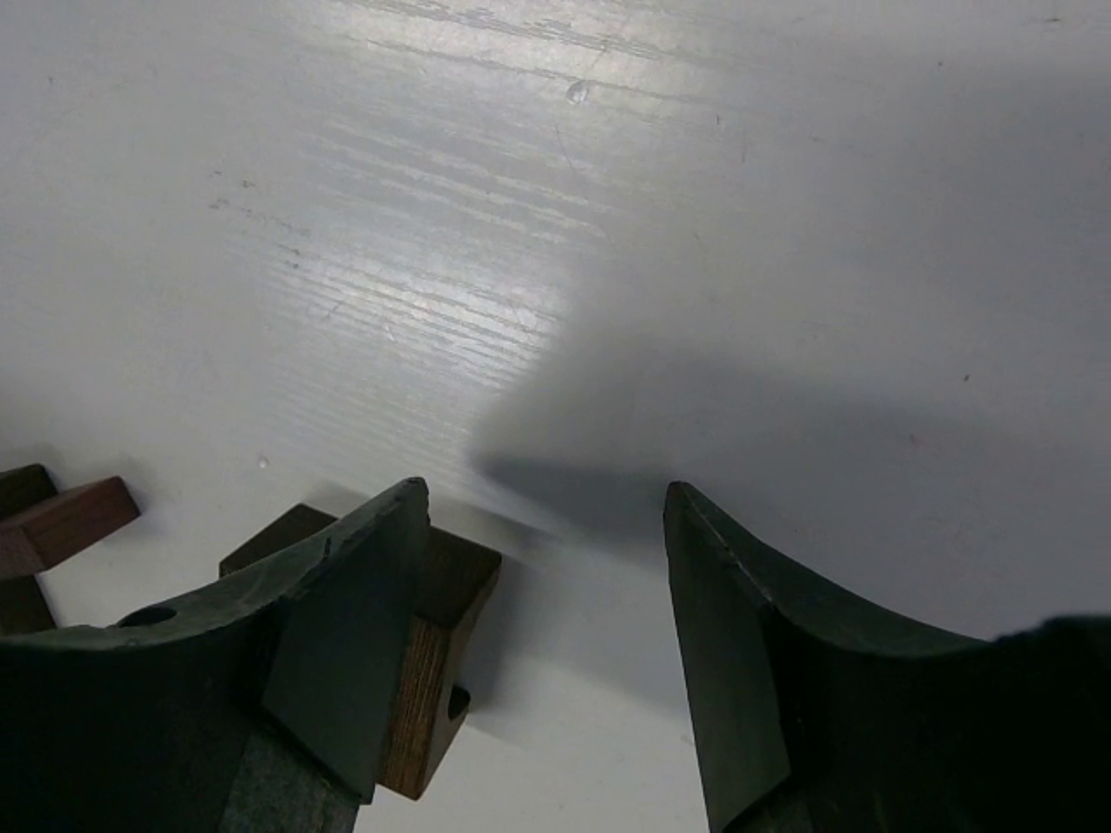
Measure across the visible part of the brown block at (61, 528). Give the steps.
Real size ≈ 1.7 cm
Edge pixels: (47, 500), (74, 554)
Apparent size = sqrt((74 - 47)^2 + (554 - 500)^2) = 60 px
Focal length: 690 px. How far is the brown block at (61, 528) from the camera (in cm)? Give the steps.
Distance = focal length * real size / apparent size = 690 * 1.7 / 60 = 19.6 cm
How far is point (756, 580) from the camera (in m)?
0.090
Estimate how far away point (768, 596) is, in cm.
8.4
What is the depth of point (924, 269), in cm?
11.8
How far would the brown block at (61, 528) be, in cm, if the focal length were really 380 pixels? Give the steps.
Distance = focal length * real size / apparent size = 380 * 1.7 / 60 = 10.8 cm
